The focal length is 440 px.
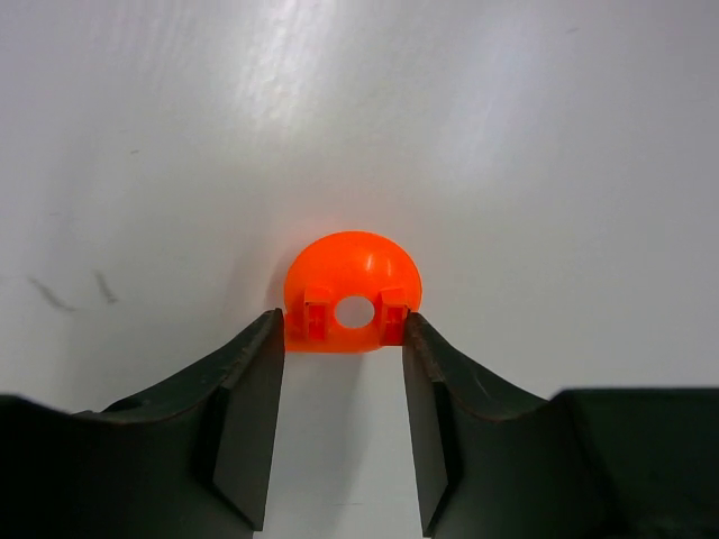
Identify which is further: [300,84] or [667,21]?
[667,21]

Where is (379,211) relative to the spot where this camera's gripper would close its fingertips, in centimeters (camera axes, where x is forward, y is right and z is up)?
(3.1, 1.3, 4.2)

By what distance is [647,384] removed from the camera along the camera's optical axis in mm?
244

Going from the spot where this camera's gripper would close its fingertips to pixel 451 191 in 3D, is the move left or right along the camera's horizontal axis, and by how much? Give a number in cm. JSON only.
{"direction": "right", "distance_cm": 4.4}

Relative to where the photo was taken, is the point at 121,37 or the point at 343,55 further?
the point at 343,55

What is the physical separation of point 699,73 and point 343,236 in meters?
0.20

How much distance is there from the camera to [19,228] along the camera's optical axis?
5.74 inches

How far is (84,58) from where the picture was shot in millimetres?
142

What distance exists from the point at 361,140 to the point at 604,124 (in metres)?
0.12

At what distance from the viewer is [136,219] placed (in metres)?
0.15

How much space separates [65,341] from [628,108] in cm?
25.9

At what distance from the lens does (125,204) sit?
0.504 feet

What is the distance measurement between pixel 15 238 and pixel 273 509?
146mm

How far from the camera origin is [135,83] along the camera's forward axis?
5.82 inches

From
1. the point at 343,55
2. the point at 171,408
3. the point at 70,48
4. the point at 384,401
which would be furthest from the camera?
the point at 384,401

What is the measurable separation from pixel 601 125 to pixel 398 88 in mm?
102

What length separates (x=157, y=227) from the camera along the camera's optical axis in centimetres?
15.8

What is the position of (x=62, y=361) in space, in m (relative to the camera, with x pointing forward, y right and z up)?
(0.157, -0.108, -0.033)

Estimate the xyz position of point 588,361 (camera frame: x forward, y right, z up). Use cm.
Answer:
(22.8, 11.7, -4.7)

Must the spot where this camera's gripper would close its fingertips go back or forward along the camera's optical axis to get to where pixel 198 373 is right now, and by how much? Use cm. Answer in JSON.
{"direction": "back", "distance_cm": 5.7}

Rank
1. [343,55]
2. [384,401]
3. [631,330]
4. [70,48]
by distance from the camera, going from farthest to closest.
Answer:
[631,330] → [384,401] → [343,55] → [70,48]

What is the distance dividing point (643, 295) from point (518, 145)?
111 mm

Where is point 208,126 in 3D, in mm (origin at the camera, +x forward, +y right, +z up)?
(157, -55, 51)

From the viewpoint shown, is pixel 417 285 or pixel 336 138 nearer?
pixel 417 285

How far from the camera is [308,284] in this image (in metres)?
0.14

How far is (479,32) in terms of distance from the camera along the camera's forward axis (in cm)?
17.9

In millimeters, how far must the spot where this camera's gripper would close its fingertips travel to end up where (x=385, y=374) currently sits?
56
